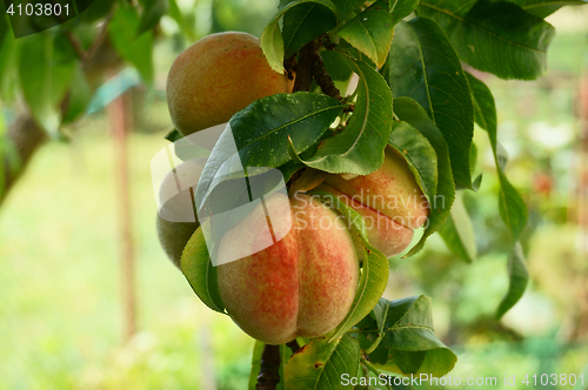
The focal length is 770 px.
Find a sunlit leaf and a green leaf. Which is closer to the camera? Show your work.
Sunlit leaf: at (434, 86), depth ≈ 38.9 cm
Green leaf: at (506, 196), depth ≈ 45.8 cm
Compare the depths: 38.9 < 45.8
Closer to the camera: sunlit leaf
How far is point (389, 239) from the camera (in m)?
0.378
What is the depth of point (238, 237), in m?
0.344
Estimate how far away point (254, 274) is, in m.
0.340
